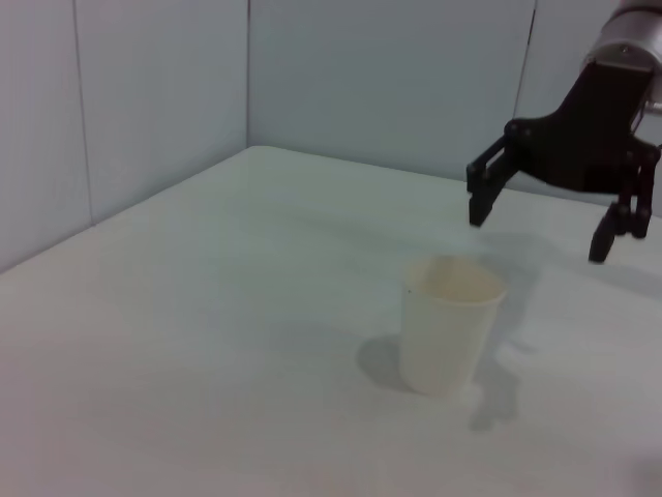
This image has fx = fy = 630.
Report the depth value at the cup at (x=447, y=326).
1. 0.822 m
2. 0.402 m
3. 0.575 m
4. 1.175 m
2
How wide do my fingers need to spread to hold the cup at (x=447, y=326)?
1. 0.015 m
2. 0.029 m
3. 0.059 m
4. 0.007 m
3
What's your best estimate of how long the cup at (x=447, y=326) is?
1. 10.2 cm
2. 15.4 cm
1
